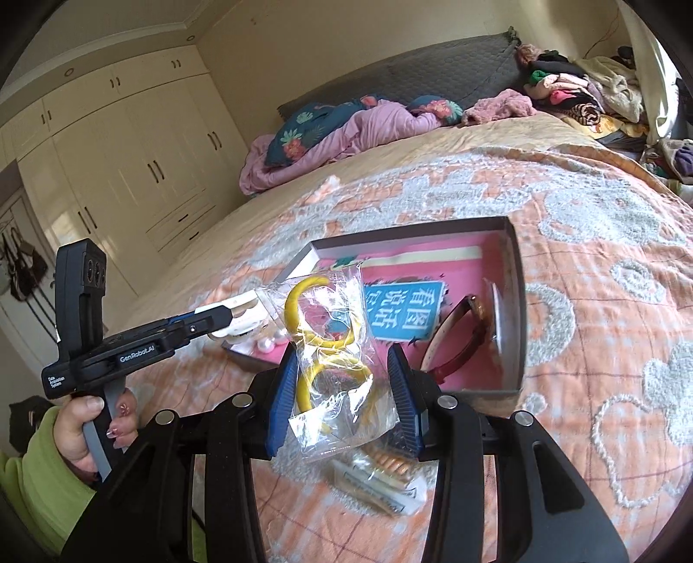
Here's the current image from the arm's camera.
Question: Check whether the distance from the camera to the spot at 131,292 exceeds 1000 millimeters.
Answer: yes

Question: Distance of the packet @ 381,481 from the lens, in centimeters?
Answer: 13.7 centimeters

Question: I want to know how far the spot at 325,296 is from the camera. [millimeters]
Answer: 121 millimeters

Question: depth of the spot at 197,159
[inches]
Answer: 84.2 inches

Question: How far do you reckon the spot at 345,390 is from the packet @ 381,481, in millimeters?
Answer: 90 millimeters

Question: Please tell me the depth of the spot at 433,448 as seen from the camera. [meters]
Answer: 0.062 meters

